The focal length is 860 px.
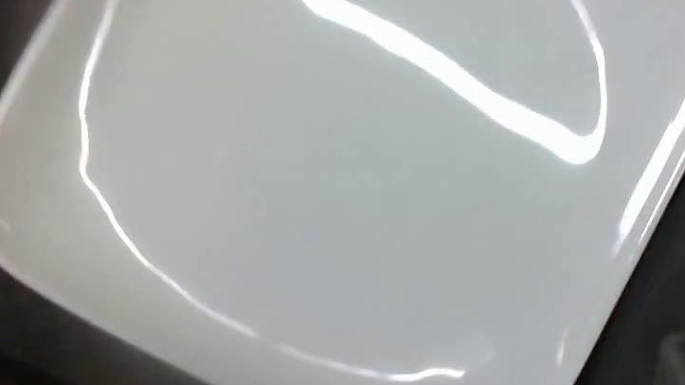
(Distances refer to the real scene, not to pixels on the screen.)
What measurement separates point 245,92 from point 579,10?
5.61 inches

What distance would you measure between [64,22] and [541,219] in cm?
20.2

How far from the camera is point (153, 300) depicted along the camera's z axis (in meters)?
0.338

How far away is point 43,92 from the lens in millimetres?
330

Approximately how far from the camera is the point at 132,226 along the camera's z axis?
337 mm

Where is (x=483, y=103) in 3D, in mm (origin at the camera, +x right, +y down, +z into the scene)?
(58, -37, 351)

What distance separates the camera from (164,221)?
33.8 centimetres

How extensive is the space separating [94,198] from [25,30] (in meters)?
0.067

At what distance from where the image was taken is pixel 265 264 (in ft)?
1.125

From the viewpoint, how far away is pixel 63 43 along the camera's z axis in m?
0.331

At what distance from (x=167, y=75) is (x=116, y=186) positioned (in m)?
0.047

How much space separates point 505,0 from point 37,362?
0.760 feet

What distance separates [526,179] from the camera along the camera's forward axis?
35.3 cm

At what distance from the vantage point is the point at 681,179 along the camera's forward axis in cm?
35.1

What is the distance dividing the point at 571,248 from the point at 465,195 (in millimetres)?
51

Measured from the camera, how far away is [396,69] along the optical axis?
347mm

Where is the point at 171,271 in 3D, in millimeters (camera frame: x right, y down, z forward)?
(-65, 31, 339)

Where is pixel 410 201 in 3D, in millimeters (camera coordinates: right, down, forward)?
(28, 4, 349)
